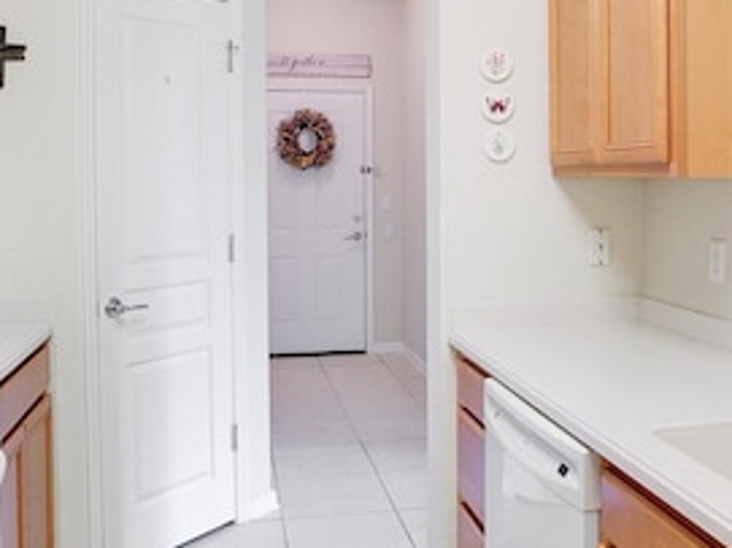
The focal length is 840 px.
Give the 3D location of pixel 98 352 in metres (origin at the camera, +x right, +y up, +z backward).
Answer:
(-0.85, -0.24, -2.86)

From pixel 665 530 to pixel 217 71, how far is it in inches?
94.7

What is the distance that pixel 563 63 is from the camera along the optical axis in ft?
7.68

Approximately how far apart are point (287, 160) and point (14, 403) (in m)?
4.18

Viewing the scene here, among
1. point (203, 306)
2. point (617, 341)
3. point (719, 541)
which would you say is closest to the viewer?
point (719, 541)

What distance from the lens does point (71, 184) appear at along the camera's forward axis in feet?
8.97

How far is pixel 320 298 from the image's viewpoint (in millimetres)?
6510

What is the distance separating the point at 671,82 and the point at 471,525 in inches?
51.9

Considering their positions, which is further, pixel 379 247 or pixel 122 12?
pixel 379 247

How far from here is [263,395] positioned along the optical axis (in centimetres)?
347

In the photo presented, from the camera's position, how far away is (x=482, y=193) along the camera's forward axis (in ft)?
8.19

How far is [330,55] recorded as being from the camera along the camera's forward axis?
6249mm

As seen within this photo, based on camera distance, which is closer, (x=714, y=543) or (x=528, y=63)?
(x=714, y=543)

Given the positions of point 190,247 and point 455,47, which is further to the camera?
point 190,247

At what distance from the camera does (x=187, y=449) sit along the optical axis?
321cm

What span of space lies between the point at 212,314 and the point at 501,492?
1578 millimetres

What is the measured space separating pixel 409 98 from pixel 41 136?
376cm

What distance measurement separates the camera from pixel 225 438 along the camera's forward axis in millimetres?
3343

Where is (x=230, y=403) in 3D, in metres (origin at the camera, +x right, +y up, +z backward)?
(-0.50, -0.49, -3.36)

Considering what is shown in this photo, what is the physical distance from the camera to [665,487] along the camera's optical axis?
1.24 m

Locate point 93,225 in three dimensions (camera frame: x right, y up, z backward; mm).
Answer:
(-862, 166, -2795)

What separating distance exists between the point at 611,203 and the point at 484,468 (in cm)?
92

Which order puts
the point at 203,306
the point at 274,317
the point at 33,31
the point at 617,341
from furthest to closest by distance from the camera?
1. the point at 274,317
2. the point at 203,306
3. the point at 33,31
4. the point at 617,341
